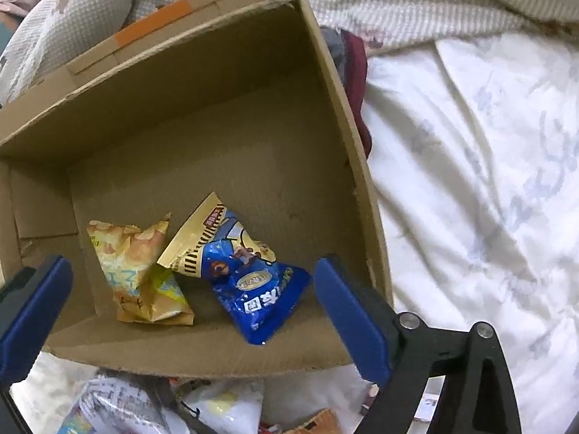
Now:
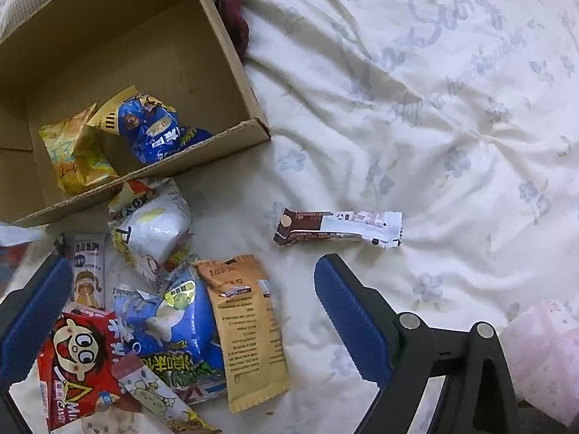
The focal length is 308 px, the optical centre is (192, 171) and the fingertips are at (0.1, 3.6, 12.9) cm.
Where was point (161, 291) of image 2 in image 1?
out of view
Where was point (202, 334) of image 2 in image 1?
out of view
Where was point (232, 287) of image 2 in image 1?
out of view
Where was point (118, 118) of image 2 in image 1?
[202, 261]
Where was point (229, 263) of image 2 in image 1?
[309, 429]
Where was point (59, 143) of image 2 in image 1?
[118, 267]
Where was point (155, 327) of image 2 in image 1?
out of view
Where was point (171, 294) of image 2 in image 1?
out of view
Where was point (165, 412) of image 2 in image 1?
out of view
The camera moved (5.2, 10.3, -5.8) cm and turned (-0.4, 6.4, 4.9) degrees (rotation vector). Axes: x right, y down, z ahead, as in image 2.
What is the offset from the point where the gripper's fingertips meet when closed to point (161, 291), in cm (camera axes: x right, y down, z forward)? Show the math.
Match in image 1: out of view, so can't triangulate
Estimated depth ~ 20.1 cm
Right of the camera ~ -2.2 cm
Down from the camera ~ 8.4 cm
From the fingertips = (right, down, depth) - fingertips = (-2.2, 8.4, 20.1) - (0.1, 3.6, 12.9) = (-2.3, 4.8, 7.2) cm
Between the fingers? no
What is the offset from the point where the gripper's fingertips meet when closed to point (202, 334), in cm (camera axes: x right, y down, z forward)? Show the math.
Match in image 1: out of view, so can't triangulate
Estimated depth ~ 17.5 cm
Right of the camera ~ 0.6 cm
Down from the camera ~ 10.3 cm
From the fingertips = (right, down, depth) - fingertips = (0.6, 10.3, 17.5) - (0.1, 3.6, 12.9) = (0.5, 6.7, 4.6) cm
Between the fingers? no
